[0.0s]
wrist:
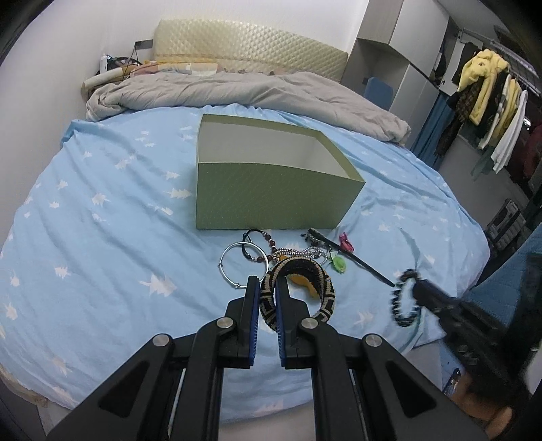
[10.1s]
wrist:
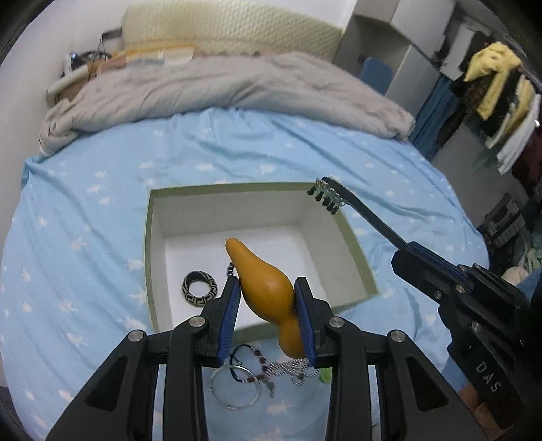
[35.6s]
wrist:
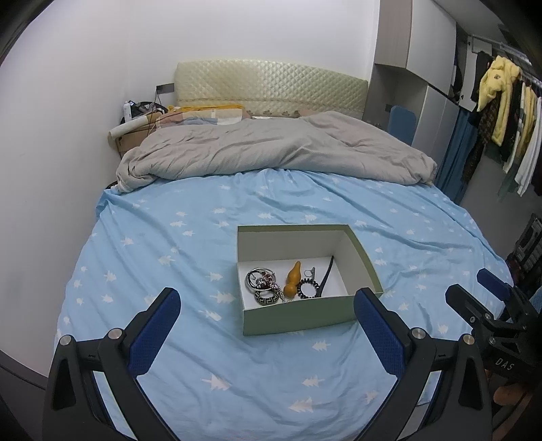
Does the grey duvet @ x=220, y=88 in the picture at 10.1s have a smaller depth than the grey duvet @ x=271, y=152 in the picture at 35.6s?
Yes.

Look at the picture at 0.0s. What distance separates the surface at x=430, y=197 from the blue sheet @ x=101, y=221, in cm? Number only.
97.6

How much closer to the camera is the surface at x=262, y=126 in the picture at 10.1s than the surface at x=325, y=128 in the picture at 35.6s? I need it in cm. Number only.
65.1

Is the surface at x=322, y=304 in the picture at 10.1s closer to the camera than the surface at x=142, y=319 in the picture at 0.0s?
Yes.

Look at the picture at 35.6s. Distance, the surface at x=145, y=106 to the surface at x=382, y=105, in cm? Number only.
232.0

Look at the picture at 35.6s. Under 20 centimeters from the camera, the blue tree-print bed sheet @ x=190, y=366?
No.

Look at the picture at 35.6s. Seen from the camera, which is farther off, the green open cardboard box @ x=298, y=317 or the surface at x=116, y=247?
surface at x=116, y=247

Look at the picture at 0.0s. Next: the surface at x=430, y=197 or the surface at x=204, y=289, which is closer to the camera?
surface at x=204, y=289

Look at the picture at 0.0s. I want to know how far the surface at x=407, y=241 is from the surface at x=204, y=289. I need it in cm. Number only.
41.5

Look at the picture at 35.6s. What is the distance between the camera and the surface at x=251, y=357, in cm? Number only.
31.2

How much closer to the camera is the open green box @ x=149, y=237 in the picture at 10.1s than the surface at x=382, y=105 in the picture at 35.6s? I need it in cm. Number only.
148.5

